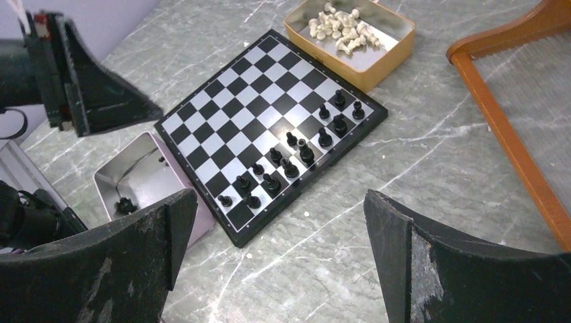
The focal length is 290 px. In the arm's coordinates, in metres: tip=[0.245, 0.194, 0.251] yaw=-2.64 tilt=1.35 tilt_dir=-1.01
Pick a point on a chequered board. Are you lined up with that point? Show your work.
Chequered board: pixel (258, 100)
Going straight down, the gripper lands at: (336, 262)
Offset right in the picture ≈ -0.106 m
Offset up in the picture ≈ 0.253 m
Picture right, in the arm's axes = (cos(yaw), sin(yaw)) = (cos(-2.64), sin(-2.64)) = (-0.877, -0.481)
Picture up, in the arm's axes = (-sin(yaw), cos(yaw)) = (0.481, -0.877)
Move = offset right × picture right + offset up × picture up = -0.106 × (-0.877, -0.481) + 0.253 × (0.481, -0.877) = (0.215, -0.171) m
New position = tip + move = (0.245, 0.194) + (0.215, -0.171) = (0.460, 0.023) m
Length of the move = √(0.215² + (-0.171)²) = 0.275 m
Lined up (within 0.02 m)? 0.275 ≥ 0.02, so no
